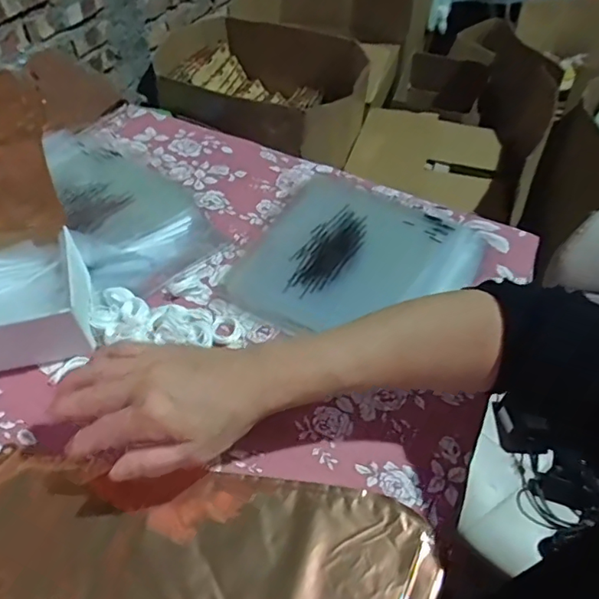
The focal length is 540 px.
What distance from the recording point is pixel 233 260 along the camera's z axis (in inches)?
22.65

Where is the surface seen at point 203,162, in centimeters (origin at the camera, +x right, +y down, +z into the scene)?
(-12.3, -17.5, 68.5)

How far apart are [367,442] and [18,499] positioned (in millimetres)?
275

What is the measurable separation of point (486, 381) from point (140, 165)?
0.498 m

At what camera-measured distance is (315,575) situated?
376 mm

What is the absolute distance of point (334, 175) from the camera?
667 millimetres

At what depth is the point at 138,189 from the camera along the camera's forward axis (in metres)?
0.634

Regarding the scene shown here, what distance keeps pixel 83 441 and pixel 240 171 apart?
40.5 cm

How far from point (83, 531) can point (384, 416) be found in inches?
9.93

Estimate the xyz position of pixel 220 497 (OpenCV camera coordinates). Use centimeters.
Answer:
(-6.1, 15.3, 41.5)

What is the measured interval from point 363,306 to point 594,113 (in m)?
0.984

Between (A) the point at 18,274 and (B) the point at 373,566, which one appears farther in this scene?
(A) the point at 18,274

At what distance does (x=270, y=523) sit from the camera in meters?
0.402

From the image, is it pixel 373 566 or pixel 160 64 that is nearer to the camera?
pixel 373 566

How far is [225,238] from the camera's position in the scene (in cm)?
59.9

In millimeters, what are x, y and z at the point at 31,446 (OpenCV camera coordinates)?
(-219, 120, 437)

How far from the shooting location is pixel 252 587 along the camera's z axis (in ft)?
1.215

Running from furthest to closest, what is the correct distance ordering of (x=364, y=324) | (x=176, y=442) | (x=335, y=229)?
(x=335, y=229) → (x=364, y=324) → (x=176, y=442)

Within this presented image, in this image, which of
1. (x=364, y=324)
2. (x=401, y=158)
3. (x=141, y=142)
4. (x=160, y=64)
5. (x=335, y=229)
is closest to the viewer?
(x=364, y=324)

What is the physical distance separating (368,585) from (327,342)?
17.1cm

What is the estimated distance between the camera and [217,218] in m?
0.623

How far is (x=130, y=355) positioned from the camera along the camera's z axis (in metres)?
0.388

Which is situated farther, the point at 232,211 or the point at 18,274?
the point at 232,211
